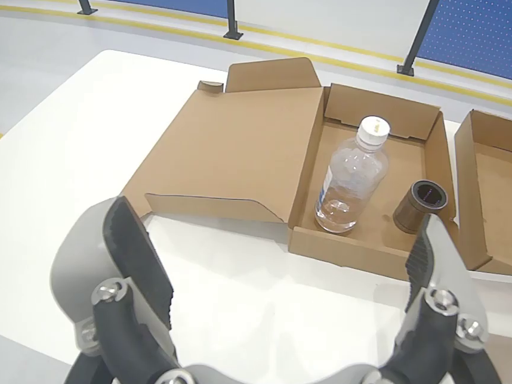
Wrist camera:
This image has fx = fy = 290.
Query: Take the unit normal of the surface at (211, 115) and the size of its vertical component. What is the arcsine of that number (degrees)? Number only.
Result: 78
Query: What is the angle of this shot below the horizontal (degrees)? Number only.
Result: 54
